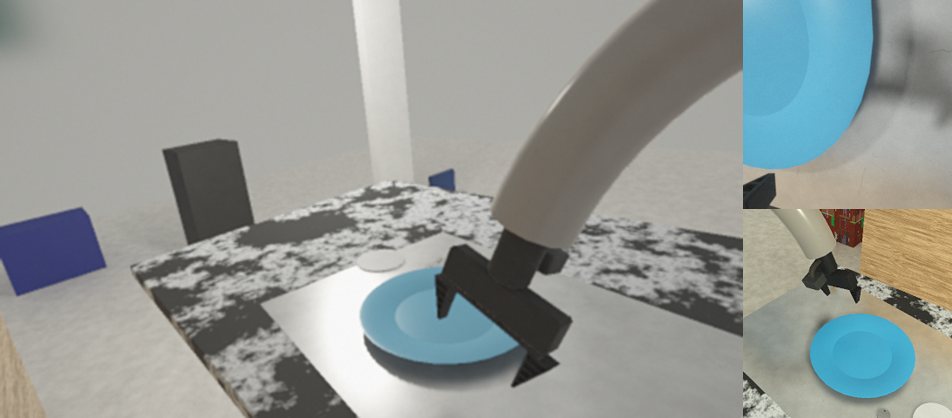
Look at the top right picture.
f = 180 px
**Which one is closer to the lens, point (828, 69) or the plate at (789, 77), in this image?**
point (828, 69)

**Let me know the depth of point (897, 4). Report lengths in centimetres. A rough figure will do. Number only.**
11

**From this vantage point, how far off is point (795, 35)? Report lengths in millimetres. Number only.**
139

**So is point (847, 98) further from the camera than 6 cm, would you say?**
yes

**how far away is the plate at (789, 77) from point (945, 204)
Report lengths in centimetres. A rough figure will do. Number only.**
17

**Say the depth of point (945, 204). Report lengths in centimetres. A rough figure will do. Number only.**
15

